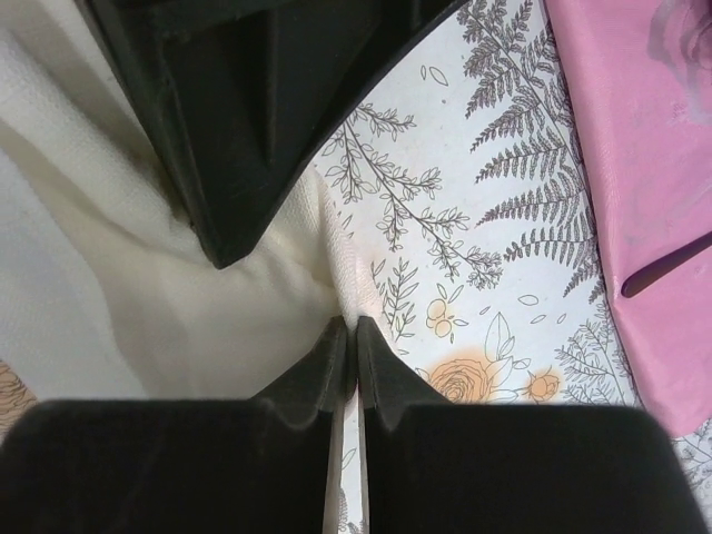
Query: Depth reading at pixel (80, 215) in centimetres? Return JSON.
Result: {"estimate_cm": 12.0}
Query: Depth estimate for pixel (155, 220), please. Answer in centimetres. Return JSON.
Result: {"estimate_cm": 11.6}
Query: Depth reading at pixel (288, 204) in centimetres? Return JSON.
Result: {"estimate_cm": 14.3}
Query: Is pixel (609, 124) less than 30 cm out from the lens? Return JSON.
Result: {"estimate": true}
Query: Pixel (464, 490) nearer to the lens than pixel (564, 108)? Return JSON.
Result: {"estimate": true}
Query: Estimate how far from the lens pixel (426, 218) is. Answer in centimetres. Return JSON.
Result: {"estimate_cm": 17.1}
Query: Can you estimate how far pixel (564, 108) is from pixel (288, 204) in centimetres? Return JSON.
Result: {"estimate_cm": 12.2}
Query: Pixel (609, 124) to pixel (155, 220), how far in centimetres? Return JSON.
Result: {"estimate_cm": 17.2}
